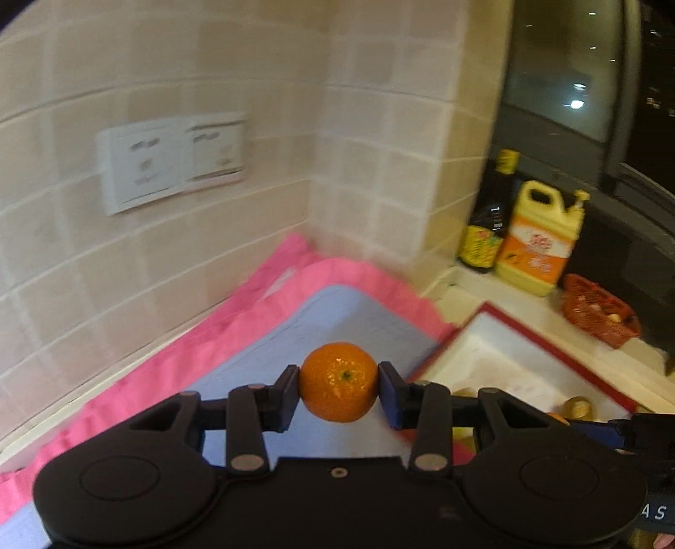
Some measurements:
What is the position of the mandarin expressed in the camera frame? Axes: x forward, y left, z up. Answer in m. [0.131, 0.000, -0.037]
